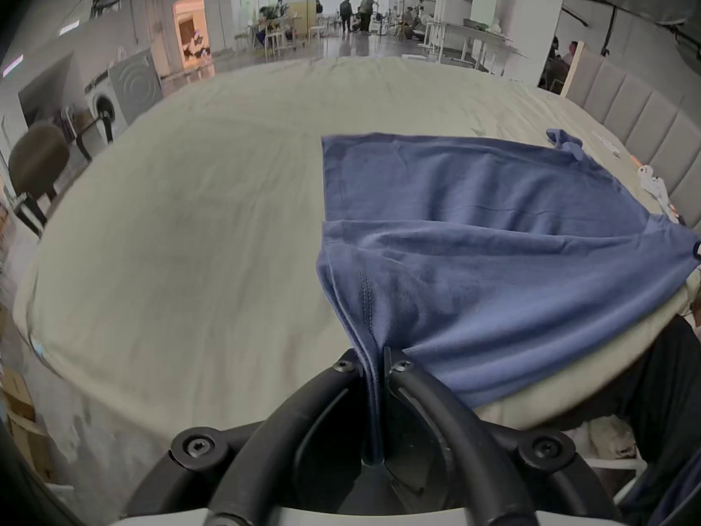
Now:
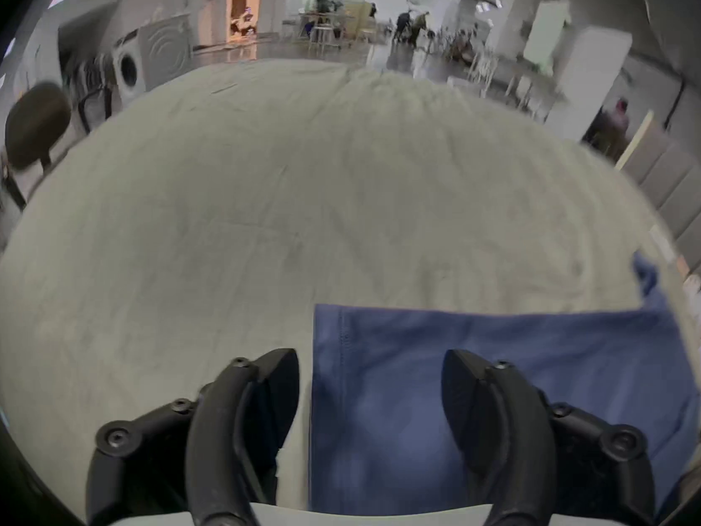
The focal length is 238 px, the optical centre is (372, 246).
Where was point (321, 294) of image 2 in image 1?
[333, 137]
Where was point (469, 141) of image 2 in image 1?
[405, 86]
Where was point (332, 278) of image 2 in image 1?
[337, 133]
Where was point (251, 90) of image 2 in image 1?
[253, 85]
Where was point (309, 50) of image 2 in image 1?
[266, 57]
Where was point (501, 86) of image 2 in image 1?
[456, 52]
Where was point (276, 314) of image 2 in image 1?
[315, 144]
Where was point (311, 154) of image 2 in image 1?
[311, 103]
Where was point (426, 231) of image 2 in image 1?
[378, 117]
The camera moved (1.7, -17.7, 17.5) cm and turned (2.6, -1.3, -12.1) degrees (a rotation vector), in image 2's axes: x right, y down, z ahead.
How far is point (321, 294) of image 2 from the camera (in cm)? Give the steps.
Match in image 1: (333, 137)
Lens distortion: too large to triangulate
Depth by eye: about 14.4 cm
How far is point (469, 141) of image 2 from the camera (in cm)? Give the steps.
Match in image 1: (405, 86)
Lens distortion: too large to triangulate
Depth by eye: about 33.3 cm
